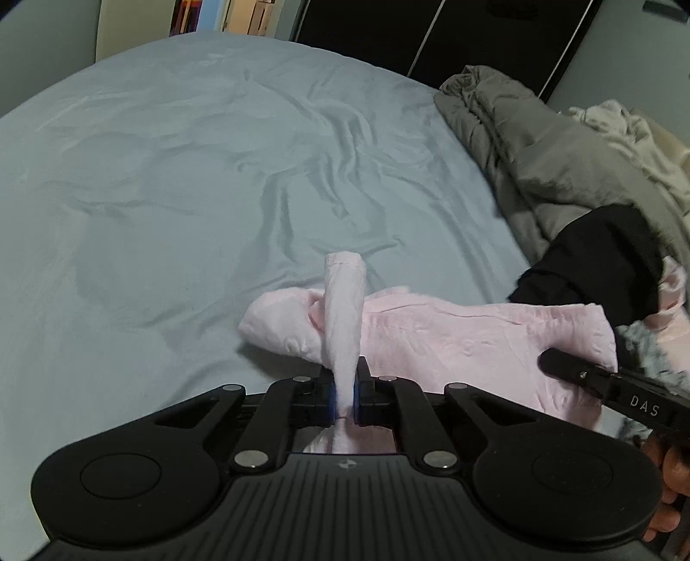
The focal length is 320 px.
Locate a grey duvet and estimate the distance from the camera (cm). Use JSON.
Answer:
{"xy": [539, 164], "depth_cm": 37.5}

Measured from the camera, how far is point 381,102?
0.617m

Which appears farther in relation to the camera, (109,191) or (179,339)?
(109,191)

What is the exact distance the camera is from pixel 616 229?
305 mm

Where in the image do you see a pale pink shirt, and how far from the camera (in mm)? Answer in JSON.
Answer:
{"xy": [453, 341], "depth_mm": 171}

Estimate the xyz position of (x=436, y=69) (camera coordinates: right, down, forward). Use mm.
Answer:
(579, -1433, 1687)

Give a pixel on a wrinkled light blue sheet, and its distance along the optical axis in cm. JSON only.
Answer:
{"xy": [194, 181], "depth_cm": 26.1}

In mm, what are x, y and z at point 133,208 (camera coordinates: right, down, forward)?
(-178, -67, 218)

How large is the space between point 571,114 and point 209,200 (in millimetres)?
1013

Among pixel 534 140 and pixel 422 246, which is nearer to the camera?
pixel 422 246

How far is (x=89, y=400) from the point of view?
0.124 meters

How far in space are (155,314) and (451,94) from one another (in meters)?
1.110

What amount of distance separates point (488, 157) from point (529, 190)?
0.177 metres

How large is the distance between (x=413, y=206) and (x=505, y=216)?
0.179 m

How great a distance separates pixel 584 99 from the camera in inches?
53.35

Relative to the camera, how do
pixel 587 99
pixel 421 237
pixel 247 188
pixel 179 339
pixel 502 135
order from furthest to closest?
pixel 587 99 > pixel 502 135 > pixel 421 237 > pixel 247 188 > pixel 179 339

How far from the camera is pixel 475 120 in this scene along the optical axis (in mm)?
624

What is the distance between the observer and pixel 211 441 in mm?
63

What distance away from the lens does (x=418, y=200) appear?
36.9cm

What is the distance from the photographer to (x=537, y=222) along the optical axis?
389 millimetres
